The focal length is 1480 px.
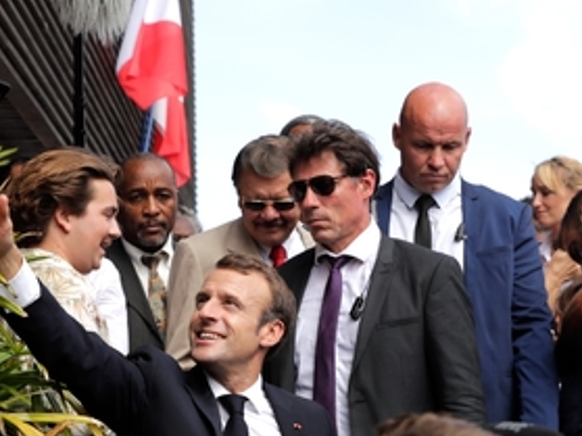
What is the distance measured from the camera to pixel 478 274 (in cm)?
508

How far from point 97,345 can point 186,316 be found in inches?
63.7

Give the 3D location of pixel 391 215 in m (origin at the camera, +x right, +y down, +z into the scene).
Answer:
(0.36, -0.01, 5.35)

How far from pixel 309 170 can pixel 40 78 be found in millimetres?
7711

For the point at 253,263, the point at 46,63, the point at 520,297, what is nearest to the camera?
the point at 253,263

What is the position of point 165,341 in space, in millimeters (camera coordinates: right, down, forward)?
(-458, 450, 5405)

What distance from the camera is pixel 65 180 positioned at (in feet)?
14.6

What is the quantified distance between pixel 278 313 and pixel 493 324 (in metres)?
1.11

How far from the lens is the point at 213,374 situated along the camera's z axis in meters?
4.06

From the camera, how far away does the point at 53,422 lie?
3632 millimetres

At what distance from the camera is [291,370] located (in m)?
4.57

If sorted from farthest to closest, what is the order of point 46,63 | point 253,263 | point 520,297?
point 46,63
point 520,297
point 253,263

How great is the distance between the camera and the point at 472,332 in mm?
4531

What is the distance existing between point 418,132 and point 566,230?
821 millimetres

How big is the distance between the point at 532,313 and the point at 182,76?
5.61m

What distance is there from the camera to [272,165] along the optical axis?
5.57 metres

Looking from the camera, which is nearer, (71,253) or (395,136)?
(71,253)

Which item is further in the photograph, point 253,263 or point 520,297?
point 520,297

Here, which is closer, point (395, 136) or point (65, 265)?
point (65, 265)

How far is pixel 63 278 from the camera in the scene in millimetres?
4203

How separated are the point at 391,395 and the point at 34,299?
1375 millimetres

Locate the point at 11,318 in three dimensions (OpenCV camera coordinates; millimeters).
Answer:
(-650, 232, 3417)

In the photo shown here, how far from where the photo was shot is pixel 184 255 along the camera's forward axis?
5.36m
